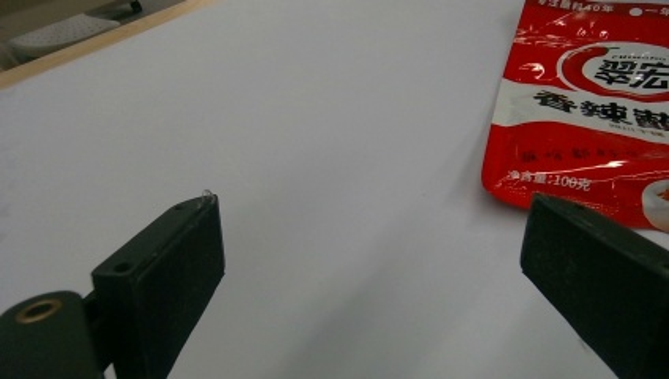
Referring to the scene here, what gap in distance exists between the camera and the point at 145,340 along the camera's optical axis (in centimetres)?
6.3

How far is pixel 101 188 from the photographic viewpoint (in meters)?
0.219

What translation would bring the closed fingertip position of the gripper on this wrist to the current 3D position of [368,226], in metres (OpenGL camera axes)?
(0.008, -0.013, -0.072)

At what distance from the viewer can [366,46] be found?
298mm

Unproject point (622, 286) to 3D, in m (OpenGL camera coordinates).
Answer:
(0.057, -0.019, -0.067)

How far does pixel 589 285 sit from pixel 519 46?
0.253m

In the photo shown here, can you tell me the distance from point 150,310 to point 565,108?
249mm

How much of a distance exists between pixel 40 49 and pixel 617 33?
1.948 m

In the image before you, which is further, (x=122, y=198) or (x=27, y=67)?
(x=27, y=67)

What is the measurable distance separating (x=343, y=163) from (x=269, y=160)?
49 mm

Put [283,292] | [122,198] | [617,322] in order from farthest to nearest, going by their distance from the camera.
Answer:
[122,198], [283,292], [617,322]

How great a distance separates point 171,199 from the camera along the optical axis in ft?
0.685

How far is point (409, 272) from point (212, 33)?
301 millimetres

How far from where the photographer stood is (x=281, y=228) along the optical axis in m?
0.189

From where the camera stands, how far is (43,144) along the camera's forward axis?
25.1 cm

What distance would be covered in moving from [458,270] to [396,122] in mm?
111

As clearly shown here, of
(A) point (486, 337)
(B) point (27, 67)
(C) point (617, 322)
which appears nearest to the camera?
(C) point (617, 322)

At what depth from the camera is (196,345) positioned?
0.506 ft

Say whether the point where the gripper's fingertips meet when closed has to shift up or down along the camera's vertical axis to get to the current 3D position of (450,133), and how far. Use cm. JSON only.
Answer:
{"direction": "up", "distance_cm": 4.4}

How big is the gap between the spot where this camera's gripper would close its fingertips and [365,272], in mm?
65

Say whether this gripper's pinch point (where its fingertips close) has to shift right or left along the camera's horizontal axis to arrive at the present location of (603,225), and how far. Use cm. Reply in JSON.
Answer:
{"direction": "right", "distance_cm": 5.1}

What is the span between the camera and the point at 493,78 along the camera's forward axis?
10.07 inches

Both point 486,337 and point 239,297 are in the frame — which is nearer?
point 486,337

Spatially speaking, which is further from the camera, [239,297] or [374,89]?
[374,89]

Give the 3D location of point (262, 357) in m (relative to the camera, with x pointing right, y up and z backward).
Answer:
(-0.032, -0.073, -0.149)

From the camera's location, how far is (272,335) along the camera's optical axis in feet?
0.506

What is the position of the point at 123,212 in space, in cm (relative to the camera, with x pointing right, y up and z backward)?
(-12.7, -1.4, -20.6)
